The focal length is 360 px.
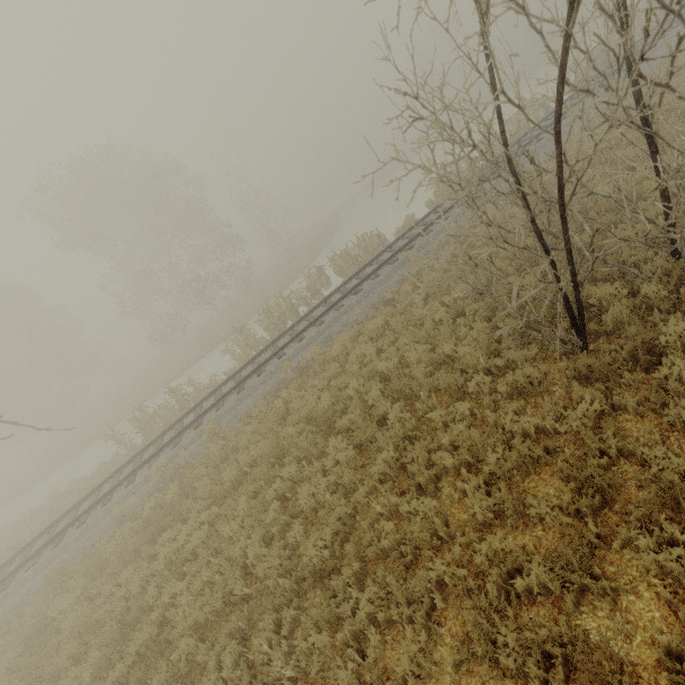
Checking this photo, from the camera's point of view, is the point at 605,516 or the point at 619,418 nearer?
the point at 605,516

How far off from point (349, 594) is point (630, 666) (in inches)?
129

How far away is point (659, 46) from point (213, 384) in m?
26.2

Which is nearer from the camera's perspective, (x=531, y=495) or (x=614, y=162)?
(x=531, y=495)

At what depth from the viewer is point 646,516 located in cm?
403

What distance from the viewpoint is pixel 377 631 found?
4.60m

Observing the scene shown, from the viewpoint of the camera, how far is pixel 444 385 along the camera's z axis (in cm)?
707

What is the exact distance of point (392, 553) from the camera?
524 cm

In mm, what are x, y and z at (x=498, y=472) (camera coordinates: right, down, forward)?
(2307, 1921, 5321)

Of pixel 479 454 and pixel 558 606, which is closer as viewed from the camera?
pixel 558 606

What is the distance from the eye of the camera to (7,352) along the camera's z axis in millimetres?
33449

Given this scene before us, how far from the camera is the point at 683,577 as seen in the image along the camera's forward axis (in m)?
3.25

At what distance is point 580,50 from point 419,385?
5.94m

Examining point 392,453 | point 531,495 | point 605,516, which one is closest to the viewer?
point 605,516

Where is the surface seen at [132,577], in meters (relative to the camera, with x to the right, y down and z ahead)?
(-5.00, 5.59, 8.61)

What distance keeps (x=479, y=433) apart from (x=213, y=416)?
10.3 m

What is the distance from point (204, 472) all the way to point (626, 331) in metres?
11.1

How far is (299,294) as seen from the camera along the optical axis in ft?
68.8

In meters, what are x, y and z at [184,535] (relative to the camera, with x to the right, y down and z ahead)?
(-3.71, 4.53, 8.48)

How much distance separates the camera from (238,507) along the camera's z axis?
8.29 m

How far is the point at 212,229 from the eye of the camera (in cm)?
3225

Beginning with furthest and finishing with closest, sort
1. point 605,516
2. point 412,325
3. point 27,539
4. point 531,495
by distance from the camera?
point 27,539
point 412,325
point 531,495
point 605,516
